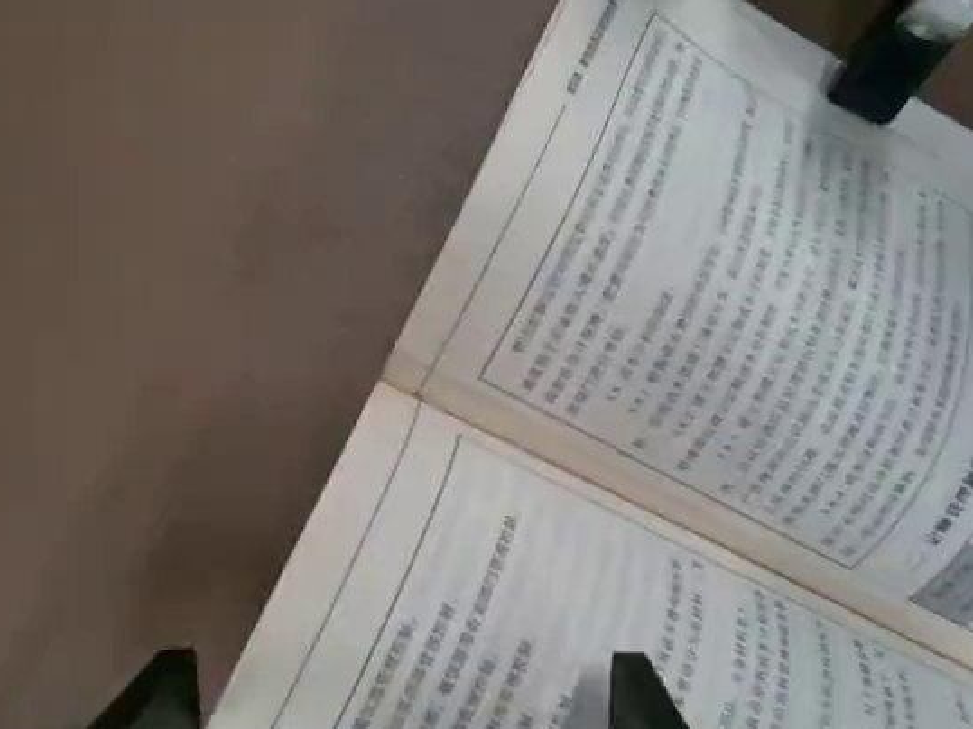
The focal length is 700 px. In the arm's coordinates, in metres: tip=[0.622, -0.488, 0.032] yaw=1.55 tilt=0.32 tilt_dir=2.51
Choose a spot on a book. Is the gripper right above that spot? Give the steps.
Book: at (688, 417)
Spot straight below the gripper: (408, 662)
Error right in the image ≈ 0.073 m
Error up in the image ≈ 0.059 m
Image right, in the arm's axes = (cos(yaw), sin(yaw)) = (cos(1.55), sin(1.55)) = (0.021, 1.000)
Image up, in the arm's axes = (-sin(yaw), cos(yaw)) = (-1.000, 0.021)
Move = error right × image right + error up × image up = 0.073 × (0.021, 1.000) + 0.059 × (-1.000, 0.021) = (-0.057, 0.074) m
New position = tip + move = (0.622, -0.488) + (-0.057, 0.074) = (0.565, -0.414) m
Length of the move = √((-0.057)² + 0.074²) = 0.093 m
Lined up (within 0.02 m)? 0.093 ≥ 0.02, so no
